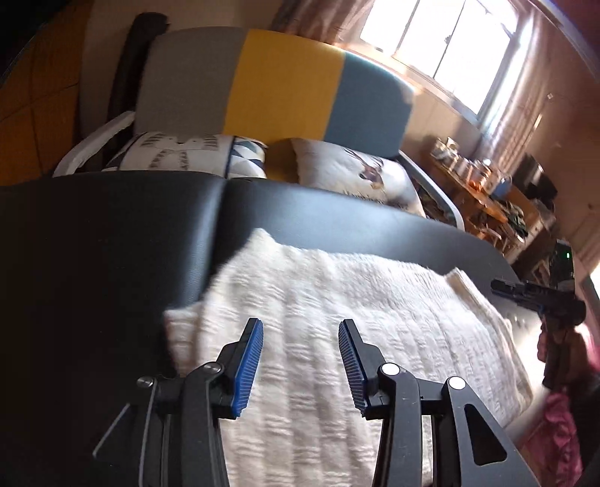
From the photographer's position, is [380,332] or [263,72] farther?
[263,72]

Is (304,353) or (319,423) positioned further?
(304,353)

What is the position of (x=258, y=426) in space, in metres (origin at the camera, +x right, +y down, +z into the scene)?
(-0.026, 0.106, 0.121)

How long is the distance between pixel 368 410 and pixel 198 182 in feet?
1.151

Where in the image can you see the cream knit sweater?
(338, 318)

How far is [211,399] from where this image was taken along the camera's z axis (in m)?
0.066

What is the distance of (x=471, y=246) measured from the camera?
1.582ft

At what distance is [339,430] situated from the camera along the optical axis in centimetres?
12.6

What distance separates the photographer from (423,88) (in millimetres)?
876

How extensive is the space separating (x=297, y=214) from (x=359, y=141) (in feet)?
2.277

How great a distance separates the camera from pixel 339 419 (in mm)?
131

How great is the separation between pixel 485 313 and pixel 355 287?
0.212 meters

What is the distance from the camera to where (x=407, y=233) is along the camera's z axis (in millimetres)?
393

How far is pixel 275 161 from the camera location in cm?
76.7

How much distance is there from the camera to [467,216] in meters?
0.953

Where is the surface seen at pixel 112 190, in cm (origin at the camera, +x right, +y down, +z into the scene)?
(-28.7, -11.1, 25.5)

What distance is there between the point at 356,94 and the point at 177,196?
0.789 m

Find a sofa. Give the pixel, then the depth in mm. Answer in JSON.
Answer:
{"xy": [285, 82], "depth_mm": 624}

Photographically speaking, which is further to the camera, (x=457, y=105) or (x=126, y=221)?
(x=457, y=105)
